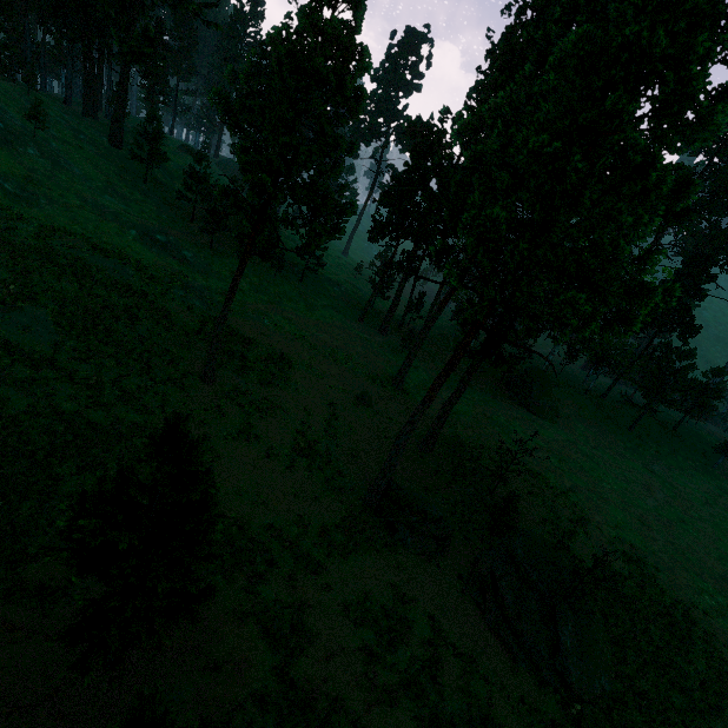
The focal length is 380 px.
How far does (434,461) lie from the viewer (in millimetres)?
31166

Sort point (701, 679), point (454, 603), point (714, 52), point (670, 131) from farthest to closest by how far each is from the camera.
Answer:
point (701, 679) → point (454, 603) → point (670, 131) → point (714, 52)

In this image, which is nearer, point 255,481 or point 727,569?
point 255,481

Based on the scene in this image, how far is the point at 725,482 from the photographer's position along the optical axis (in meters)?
53.7

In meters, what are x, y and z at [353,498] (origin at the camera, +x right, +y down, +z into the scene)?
(-0.65, 8.44, 23.68)

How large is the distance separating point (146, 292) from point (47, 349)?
11201 millimetres

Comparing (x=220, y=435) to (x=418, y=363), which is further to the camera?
(x=418, y=363)

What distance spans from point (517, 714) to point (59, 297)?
108 ft

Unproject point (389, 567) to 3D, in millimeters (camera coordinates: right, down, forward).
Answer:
(1321, 10748, 20092)

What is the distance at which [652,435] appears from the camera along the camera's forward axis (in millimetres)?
57695

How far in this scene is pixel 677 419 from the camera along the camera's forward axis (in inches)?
2563

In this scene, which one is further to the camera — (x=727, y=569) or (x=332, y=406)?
(x=727, y=569)

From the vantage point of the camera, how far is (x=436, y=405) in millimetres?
41326

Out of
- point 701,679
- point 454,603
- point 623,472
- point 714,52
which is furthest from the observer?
point 623,472

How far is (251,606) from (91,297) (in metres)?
22.5

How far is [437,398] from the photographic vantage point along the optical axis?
4326 cm

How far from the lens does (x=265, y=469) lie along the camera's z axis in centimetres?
2214

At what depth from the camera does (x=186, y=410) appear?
76.1 feet

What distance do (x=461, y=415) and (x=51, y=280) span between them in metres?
37.3

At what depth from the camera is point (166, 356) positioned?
25831 mm

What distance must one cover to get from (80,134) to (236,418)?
4868cm

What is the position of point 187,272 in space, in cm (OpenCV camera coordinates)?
(-1746, -903, 3697)

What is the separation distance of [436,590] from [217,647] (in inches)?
454
